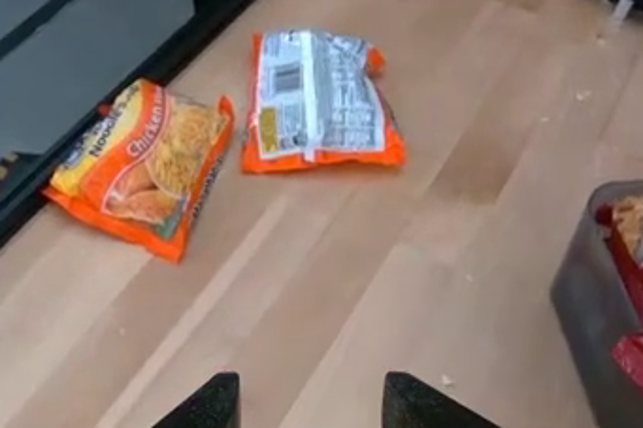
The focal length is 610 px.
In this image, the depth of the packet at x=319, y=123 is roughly 466 millimetres.
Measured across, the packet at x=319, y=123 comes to 103 millimetres.
